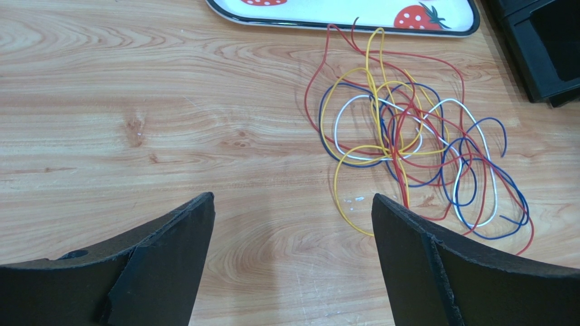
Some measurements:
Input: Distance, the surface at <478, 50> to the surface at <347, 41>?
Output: It's about 0.193 m.
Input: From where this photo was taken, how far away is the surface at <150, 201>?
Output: 0.236 m from the camera.
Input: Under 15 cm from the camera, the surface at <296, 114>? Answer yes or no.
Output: no
